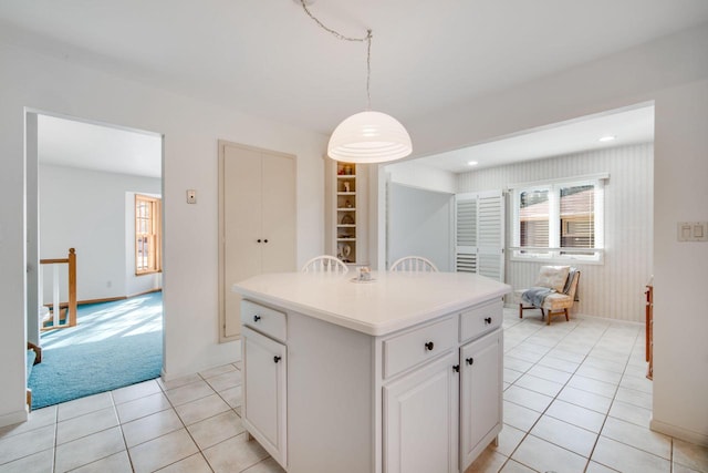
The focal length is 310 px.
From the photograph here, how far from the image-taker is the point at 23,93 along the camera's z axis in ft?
6.74

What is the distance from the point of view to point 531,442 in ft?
5.92

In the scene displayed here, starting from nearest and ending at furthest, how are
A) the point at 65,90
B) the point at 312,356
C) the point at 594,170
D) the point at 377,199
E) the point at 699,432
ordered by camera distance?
the point at 312,356
the point at 699,432
the point at 65,90
the point at 377,199
the point at 594,170

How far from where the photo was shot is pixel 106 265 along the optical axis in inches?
231

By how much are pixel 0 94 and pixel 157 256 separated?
18.4ft

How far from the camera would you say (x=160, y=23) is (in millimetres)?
1807

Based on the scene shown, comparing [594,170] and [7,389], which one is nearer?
[7,389]

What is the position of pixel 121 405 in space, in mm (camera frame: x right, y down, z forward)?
(-1689, 1228, 2230)

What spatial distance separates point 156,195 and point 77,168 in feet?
4.31

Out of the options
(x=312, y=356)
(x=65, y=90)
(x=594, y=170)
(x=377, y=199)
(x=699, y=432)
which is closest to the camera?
(x=312, y=356)

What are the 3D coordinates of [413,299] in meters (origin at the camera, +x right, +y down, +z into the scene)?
(0.26, 0.28, 1.36)

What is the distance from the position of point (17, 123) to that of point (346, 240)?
114 inches

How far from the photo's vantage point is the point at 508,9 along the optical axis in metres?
1.68

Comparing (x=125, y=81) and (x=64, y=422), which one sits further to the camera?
(x=125, y=81)

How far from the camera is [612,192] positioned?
426 centimetres

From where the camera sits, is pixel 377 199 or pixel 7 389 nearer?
pixel 7 389

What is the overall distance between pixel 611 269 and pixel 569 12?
3929 millimetres

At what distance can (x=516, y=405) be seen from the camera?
2.21m

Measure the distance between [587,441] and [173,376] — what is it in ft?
10.0

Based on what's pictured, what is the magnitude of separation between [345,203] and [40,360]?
3.46m

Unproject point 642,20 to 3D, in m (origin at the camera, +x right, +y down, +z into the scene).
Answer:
(1.64, -1.23, 1.75)

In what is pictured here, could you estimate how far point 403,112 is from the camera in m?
3.09

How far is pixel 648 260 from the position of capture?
400 centimetres
